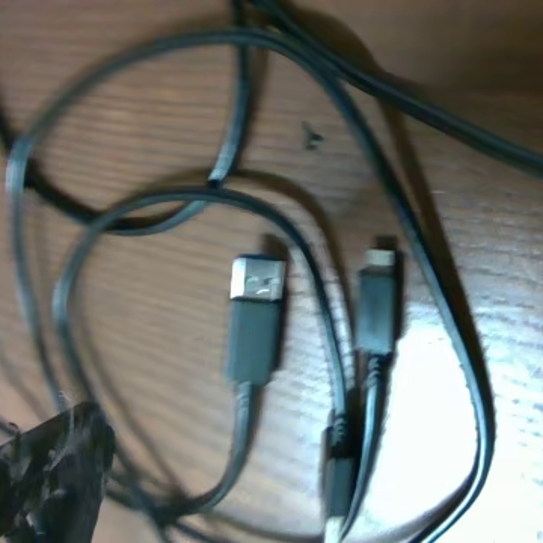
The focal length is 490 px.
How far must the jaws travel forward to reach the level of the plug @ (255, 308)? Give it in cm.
~5.3 centimeters

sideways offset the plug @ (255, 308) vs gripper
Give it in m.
0.026 meters left

